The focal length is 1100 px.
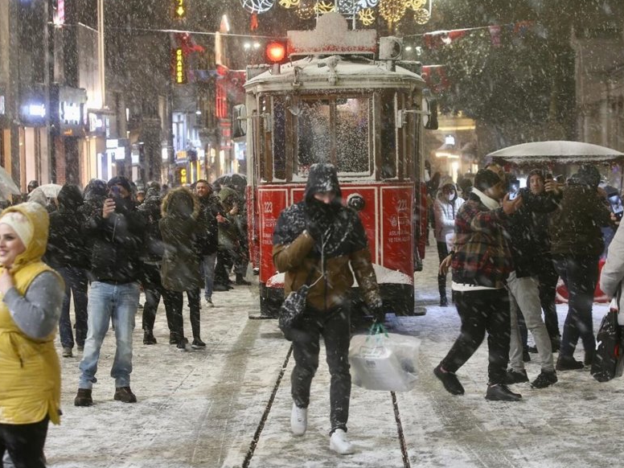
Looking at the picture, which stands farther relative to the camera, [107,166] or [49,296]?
[107,166]

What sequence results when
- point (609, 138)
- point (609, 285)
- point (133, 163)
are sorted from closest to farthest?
1. point (609, 285)
2. point (609, 138)
3. point (133, 163)

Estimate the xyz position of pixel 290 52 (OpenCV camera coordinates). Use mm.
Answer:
(-269, -2288, 13851)

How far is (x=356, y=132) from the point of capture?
42.2 feet

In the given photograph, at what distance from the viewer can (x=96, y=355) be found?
8.94 m

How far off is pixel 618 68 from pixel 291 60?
2282 centimetres

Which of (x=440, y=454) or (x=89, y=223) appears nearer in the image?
(x=440, y=454)

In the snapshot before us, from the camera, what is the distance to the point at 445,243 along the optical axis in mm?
16210

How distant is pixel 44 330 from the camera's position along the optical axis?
4828 millimetres

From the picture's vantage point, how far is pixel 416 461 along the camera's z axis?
6.95m

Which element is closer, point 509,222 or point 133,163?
point 509,222

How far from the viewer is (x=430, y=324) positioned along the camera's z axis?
13755mm

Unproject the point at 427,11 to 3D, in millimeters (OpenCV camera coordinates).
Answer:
(2583, -4977, 24542)

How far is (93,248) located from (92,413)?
1.38 m

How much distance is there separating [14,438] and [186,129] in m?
57.6

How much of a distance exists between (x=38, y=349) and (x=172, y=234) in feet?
24.3

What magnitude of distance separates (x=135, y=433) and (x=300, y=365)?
1368 millimetres

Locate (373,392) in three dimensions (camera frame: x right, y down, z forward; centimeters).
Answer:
(52, 135, 933)

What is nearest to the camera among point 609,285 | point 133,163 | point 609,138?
point 609,285

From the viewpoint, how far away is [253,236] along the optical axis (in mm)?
13377

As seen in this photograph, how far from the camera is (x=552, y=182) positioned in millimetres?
10344

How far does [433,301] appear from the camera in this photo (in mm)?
16206

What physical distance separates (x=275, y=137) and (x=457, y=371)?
3.99m
